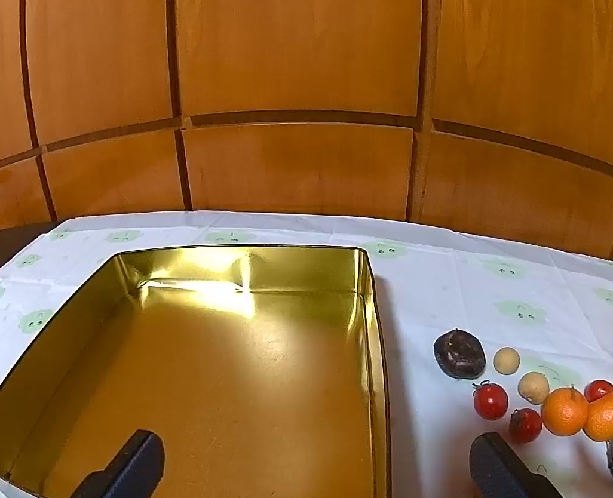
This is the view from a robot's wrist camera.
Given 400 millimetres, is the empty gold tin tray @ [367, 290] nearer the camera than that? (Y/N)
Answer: Y
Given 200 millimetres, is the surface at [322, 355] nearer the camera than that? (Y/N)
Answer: N
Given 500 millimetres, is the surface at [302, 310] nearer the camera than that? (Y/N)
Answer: Y
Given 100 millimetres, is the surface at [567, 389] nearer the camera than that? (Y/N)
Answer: N
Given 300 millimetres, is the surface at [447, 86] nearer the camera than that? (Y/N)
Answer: N
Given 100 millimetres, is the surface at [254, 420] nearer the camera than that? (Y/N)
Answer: N
